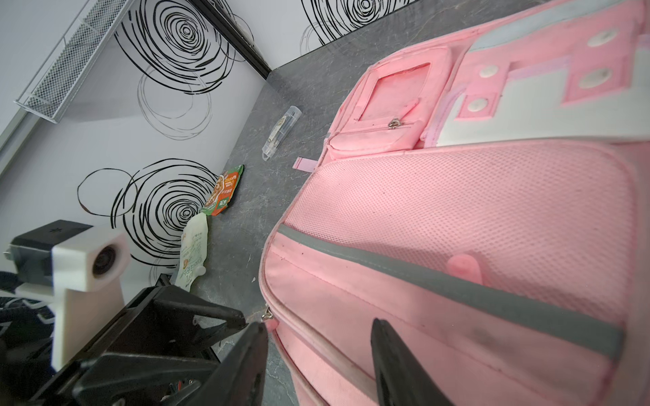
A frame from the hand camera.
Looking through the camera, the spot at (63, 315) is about 141 millimeters away.
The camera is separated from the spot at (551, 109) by 139 millimeters.
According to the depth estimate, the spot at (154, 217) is 672 millimeters from the camera.
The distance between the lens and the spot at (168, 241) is 703 millimeters.
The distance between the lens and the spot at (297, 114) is 543 millimeters.
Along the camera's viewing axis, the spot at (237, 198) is 583 millimeters out.
